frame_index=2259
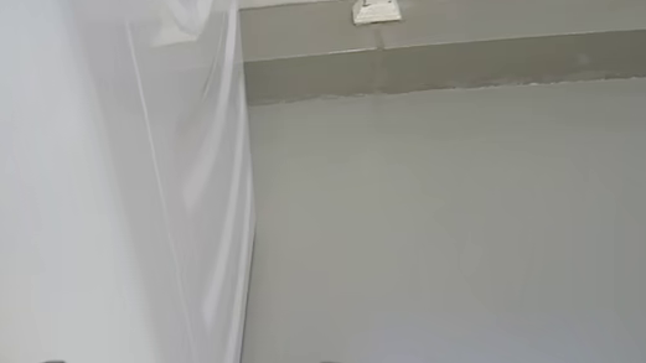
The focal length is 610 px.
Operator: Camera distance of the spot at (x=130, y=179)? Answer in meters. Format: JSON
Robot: {"answer_m": 0.215}
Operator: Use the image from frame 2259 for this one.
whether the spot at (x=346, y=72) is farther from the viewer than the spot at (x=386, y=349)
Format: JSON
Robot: {"answer": true}
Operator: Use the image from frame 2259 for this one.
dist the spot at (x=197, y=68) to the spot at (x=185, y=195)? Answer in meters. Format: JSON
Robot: {"answer_m": 0.083}
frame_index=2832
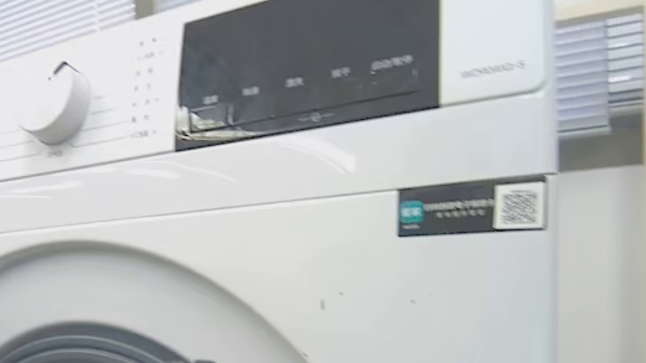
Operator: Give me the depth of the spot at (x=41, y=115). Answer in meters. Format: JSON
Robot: {"answer_m": 0.322}
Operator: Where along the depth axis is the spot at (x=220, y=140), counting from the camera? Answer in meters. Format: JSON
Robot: {"answer_m": 0.319}
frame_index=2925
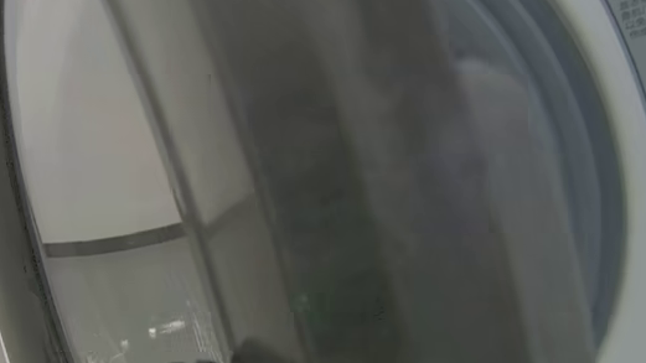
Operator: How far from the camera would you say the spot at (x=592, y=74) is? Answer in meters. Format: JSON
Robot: {"answer_m": 0.232}
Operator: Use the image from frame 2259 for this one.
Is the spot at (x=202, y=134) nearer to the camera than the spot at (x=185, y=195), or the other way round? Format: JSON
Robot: {"answer": "spot at (x=185, y=195)"}
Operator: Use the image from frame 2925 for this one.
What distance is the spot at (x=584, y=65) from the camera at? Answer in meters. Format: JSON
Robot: {"answer_m": 0.233}
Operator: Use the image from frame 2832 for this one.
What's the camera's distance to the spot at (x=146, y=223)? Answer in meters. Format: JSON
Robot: {"answer_m": 0.321}
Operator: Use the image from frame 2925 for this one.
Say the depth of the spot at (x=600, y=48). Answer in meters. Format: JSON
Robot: {"answer_m": 0.229}
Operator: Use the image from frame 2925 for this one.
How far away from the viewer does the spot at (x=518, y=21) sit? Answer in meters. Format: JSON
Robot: {"answer_m": 0.236}
